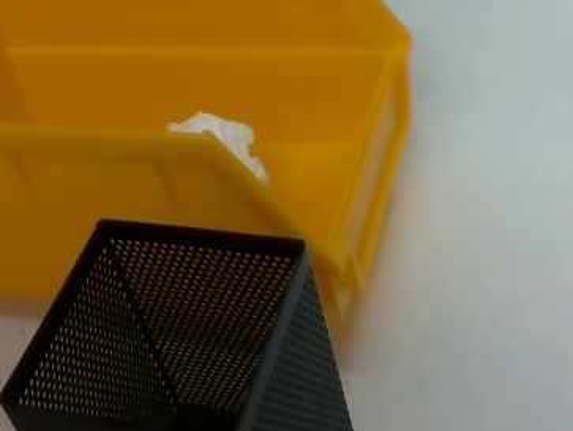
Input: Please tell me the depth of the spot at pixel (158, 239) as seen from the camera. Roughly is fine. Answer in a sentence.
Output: That's 31 cm.
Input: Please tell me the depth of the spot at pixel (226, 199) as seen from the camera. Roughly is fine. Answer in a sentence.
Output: That's 34 cm.
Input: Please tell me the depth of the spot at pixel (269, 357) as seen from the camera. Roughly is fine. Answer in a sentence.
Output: That's 26 cm.
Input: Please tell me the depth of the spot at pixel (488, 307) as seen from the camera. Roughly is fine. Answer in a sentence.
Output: That's 40 cm.
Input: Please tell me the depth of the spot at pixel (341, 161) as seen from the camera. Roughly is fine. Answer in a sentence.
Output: That's 47 cm.
